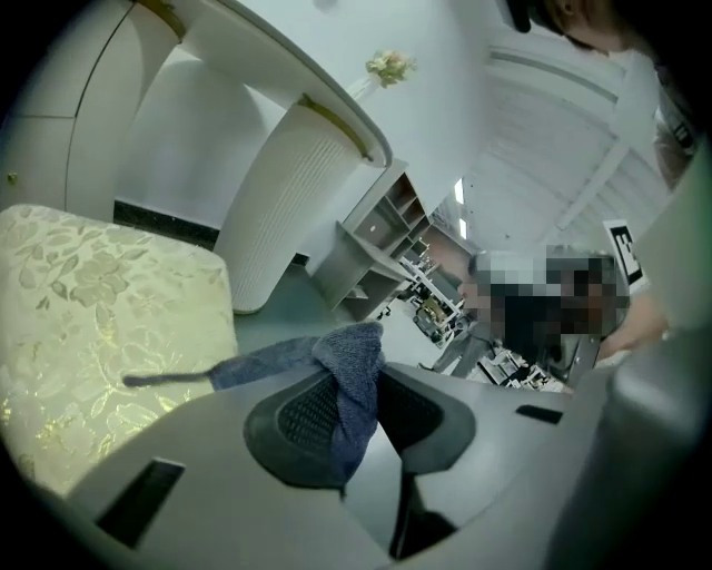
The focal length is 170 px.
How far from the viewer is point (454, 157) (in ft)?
4.170

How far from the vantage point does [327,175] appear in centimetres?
41.4

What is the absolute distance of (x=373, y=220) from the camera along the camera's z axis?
4.406 feet

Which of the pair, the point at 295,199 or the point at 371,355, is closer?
the point at 371,355

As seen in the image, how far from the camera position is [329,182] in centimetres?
43.6

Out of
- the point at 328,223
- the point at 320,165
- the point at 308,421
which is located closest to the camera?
the point at 308,421

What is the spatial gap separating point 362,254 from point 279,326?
0.645 m

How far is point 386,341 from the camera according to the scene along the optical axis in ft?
6.312

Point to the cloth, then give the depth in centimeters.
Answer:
(339, 373), 8.9 centimeters

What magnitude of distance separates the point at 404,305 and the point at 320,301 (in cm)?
281.2

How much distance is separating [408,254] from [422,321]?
152.2 cm

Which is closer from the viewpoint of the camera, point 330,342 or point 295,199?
point 330,342

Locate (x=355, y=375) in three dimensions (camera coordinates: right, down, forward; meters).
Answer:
(0.000, 0.053, 0.090)

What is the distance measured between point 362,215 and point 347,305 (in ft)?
3.368

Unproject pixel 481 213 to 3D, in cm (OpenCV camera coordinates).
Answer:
(309.5, -173.3, 337.1)

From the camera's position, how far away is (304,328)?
82.0 cm

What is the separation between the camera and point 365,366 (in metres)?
0.093

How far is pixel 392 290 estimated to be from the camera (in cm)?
158.1
